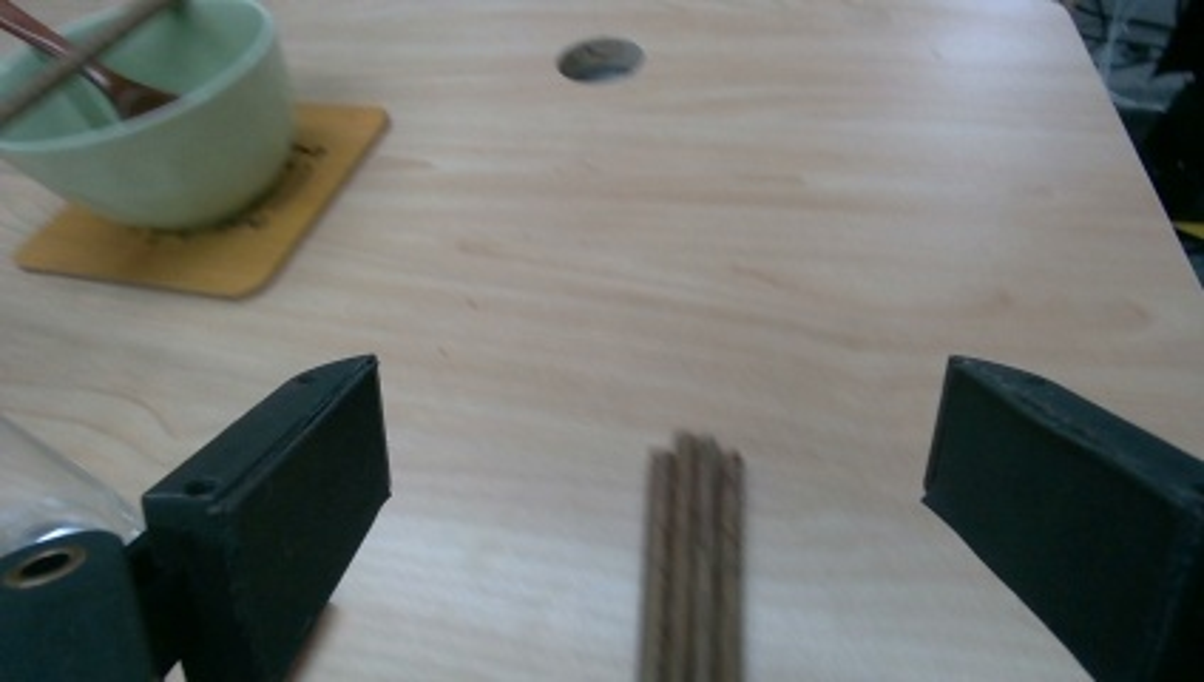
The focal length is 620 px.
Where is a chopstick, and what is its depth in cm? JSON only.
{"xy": [691, 643], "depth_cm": 15.8}
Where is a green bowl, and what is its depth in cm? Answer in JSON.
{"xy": [168, 169], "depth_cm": 24.0}
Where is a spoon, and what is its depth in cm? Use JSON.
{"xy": [134, 98], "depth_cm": 27.8}
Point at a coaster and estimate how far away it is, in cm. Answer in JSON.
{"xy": [222, 260], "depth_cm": 27.2}
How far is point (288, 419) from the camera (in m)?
0.073
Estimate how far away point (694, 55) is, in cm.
34.4
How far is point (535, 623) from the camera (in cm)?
17.1
